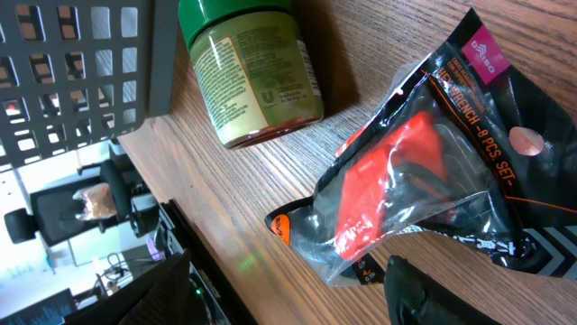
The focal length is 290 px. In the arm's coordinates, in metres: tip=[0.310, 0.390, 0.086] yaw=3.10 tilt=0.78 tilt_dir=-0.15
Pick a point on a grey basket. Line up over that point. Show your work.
Grey basket: pixel (87, 49)
Where the gripper would land: (347, 225)
Error right in the image ≈ -0.242 m
Error up in the image ≈ 0.069 m
Image right, in the arm's axes = (cos(yaw), sin(yaw)) = (cos(3.10), sin(3.10)) = (-0.999, 0.042)
Image up, in the arm's axes = (-sin(yaw), cos(yaw)) = (-0.042, -0.999)
Move = error right × image right + error up × image up = -0.242 × (-0.999, 0.042) + 0.069 × (-0.042, -0.999) = (0.239, -0.079) m
New position = tip + move = (0.310, 0.390) + (0.239, -0.079) = (0.549, 0.311) m
Length of the move = √(0.239² + (-0.079)²) = 0.252 m
Already lined up (within 0.02 m)? 0.252 ≥ 0.02, so no
